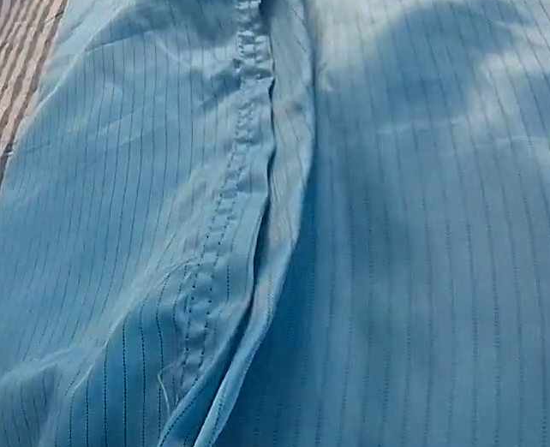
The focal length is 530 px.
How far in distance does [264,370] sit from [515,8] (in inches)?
5.63

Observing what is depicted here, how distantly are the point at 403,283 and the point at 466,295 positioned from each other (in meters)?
0.017

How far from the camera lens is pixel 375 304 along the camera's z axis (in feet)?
0.425

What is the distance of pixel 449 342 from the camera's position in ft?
0.384

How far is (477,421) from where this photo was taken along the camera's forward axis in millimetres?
105

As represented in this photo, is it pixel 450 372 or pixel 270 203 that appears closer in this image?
pixel 450 372

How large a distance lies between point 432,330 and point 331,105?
7.8 centimetres

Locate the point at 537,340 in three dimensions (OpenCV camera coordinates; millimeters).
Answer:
(61, 22, 108)

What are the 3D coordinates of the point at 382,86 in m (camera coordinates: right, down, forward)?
(0.035, -0.043, 0.158)

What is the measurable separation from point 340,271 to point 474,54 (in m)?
0.083

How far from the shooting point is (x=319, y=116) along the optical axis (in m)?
0.165

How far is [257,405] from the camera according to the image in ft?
0.413

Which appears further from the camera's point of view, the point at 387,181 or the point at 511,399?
the point at 387,181

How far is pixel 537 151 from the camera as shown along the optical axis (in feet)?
0.421

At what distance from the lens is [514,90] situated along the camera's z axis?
14.0 centimetres

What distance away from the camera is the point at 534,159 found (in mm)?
128

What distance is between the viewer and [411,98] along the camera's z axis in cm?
15.2

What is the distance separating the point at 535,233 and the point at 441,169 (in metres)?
0.031

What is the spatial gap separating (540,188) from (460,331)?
43 mm

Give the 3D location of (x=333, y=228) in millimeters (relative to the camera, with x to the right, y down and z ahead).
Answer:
(16, 1, 144)

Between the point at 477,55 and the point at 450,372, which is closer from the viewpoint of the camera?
the point at 450,372
